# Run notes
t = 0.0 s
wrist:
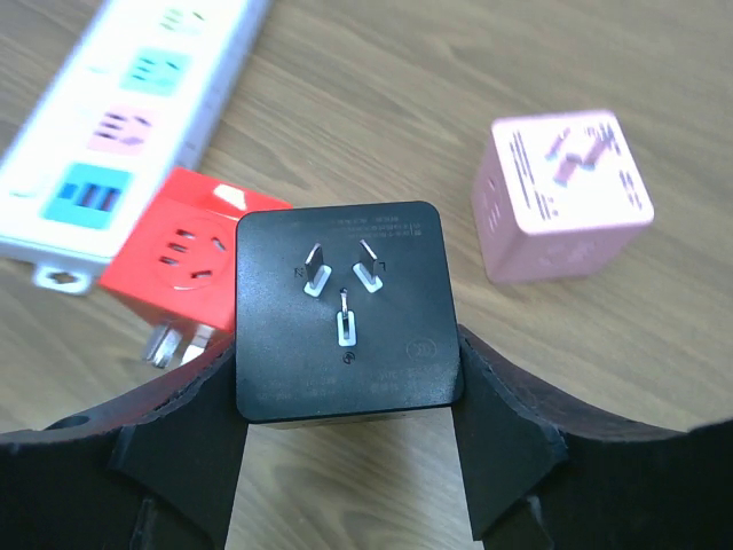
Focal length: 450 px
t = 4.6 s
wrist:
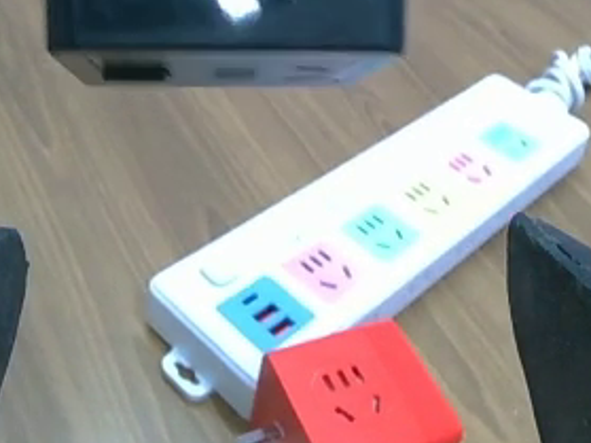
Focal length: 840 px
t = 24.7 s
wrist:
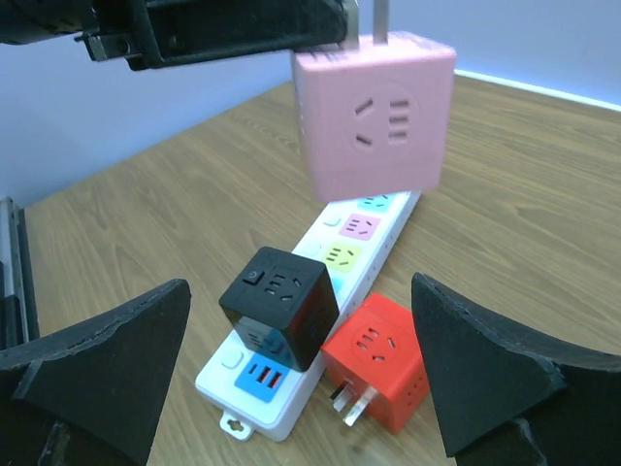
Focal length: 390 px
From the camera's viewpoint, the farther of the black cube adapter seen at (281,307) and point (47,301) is point (47,301).
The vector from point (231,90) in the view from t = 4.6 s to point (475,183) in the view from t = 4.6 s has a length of one hundred seventy-eight millimetres.
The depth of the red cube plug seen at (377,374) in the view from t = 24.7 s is two hundred thirty-three millimetres.
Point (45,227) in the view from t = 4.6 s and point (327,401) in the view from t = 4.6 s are one hundred ninety-eight millimetres apart.
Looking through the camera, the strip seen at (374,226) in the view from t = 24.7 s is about three hundred seventy millimetres away.
